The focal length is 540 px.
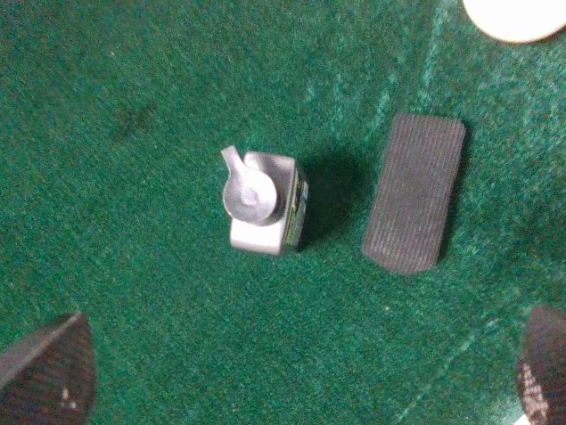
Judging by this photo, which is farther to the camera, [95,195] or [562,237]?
[95,195]

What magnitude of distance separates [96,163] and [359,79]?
0.236 m

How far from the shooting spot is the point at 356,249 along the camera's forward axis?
1.442 ft

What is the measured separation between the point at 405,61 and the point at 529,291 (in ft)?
0.675

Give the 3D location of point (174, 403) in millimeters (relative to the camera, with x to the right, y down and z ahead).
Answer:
(-89, 157, 450)

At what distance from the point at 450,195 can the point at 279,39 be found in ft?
0.633

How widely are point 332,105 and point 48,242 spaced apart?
27.1 cm

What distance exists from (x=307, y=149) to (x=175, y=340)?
19.4cm

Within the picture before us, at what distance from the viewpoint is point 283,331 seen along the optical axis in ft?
1.453

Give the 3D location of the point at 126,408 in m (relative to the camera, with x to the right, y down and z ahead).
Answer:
(-0.130, 0.163, 0.455)

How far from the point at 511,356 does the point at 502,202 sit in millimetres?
118

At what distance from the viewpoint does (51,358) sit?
0.094 metres

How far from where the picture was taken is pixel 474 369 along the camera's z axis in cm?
42.2

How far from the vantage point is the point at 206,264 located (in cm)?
45.5

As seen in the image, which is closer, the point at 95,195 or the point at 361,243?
the point at 361,243

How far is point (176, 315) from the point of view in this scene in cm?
45.5

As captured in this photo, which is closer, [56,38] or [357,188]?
[357,188]

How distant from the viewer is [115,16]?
47.9cm

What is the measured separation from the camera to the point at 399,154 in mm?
412

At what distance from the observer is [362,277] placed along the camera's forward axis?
1.435 ft

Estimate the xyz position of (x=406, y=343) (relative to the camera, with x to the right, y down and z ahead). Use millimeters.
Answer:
(97, 103, 430)
